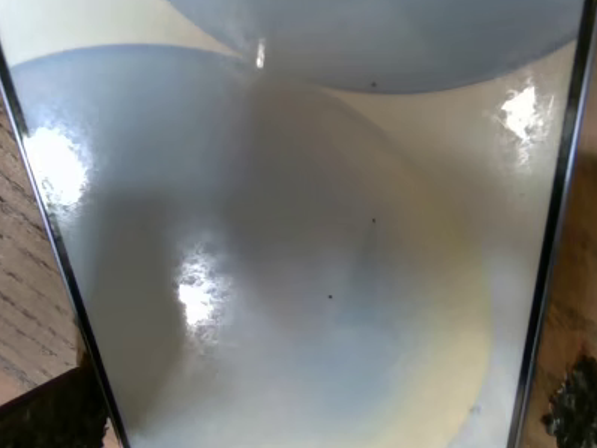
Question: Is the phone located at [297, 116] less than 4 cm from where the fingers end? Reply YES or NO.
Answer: NO

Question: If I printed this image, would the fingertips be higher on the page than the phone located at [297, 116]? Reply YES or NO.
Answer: NO

